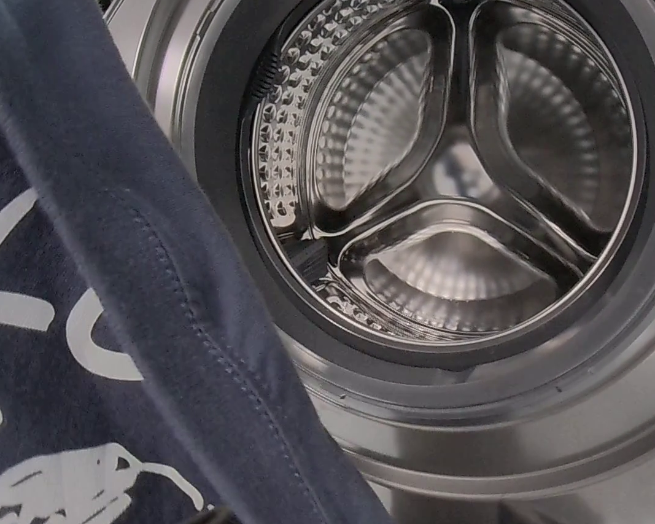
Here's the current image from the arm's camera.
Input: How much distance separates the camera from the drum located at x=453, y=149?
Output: Depth: 40 centimetres.
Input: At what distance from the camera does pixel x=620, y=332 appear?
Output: I'd estimate 11 centimetres.
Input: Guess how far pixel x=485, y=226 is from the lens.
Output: The depth is 40 centimetres.
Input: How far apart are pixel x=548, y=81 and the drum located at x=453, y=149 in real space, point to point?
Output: I'd say 16 centimetres.
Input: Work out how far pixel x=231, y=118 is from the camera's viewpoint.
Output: Its depth is about 26 centimetres.
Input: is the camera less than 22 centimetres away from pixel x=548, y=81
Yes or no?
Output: no
